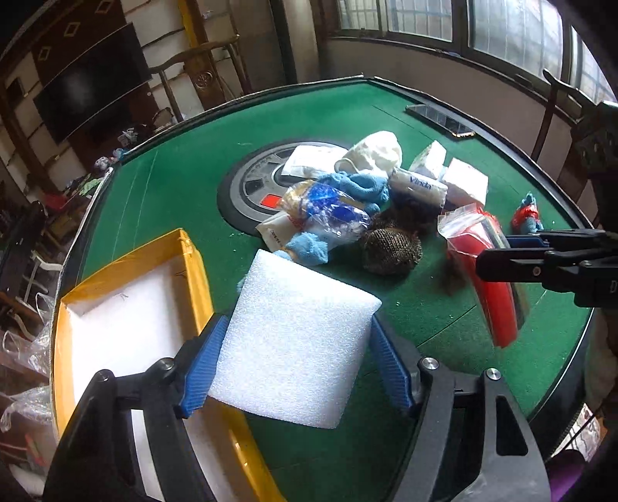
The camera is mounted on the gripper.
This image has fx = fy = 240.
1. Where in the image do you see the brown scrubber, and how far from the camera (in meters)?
(390,250), 0.180 m
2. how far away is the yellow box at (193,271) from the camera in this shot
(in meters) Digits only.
0.205
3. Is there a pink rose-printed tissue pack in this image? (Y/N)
N
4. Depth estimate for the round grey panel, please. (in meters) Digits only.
0.314
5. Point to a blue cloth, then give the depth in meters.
(358,185), 0.226 m
